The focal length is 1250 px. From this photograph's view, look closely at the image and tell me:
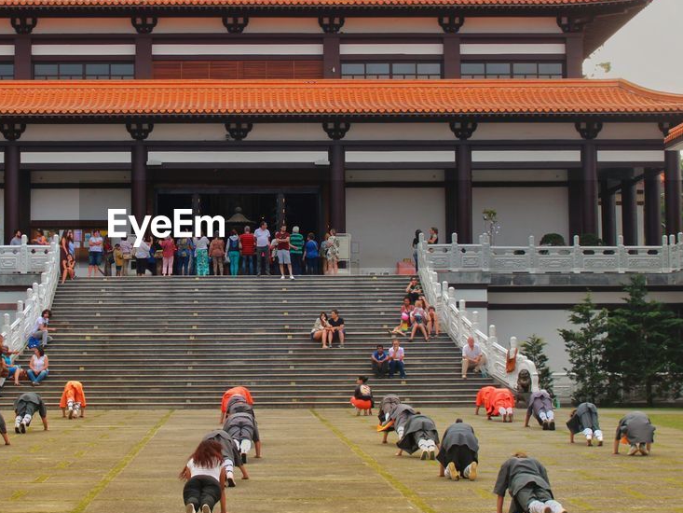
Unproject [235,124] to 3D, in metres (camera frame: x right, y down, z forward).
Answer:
(-3.41, -4.24, 40.14)

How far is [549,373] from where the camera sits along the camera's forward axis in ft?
101

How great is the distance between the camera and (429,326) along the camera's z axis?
31.7 metres

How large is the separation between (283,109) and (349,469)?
24.5 m

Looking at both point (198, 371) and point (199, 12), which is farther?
point (199, 12)

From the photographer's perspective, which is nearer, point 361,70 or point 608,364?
point 608,364

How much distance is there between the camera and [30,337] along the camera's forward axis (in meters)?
29.2

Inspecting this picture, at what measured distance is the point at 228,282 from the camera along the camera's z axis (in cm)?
3512

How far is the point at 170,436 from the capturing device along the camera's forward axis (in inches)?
798

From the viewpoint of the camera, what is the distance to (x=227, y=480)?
14.0m

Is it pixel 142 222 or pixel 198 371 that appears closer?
pixel 198 371

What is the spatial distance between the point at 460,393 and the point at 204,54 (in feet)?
65.0

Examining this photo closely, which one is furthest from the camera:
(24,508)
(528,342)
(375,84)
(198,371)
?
(375,84)

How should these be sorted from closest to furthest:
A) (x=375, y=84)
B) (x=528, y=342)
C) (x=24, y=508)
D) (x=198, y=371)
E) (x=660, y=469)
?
1. (x=24, y=508)
2. (x=660, y=469)
3. (x=198, y=371)
4. (x=528, y=342)
5. (x=375, y=84)

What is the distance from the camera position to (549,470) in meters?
16.1

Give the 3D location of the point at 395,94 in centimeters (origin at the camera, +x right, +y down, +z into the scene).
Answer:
(176, -527, 4096)

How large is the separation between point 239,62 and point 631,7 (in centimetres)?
1353

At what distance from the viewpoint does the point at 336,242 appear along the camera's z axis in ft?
124

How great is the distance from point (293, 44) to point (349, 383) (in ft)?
60.6

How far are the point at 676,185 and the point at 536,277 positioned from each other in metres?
7.35

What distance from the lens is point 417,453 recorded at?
1728 centimetres

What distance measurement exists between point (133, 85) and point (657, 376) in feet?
65.0

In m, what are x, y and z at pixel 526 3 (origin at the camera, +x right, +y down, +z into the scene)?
(6.30, -8.62, 43.02)
